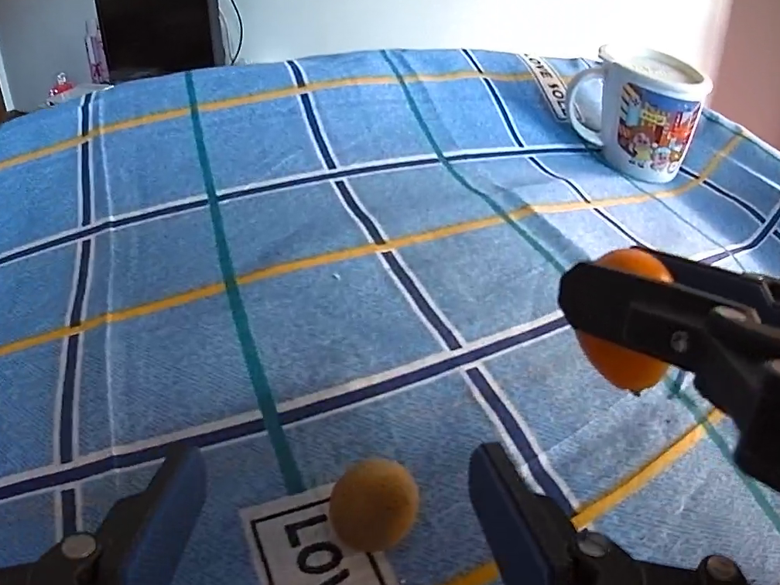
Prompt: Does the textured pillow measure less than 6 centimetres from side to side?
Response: I don't see the textured pillow anywhere in the frame.

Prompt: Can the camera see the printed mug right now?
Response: yes

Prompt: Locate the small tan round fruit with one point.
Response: (x=371, y=502)

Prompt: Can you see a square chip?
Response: no

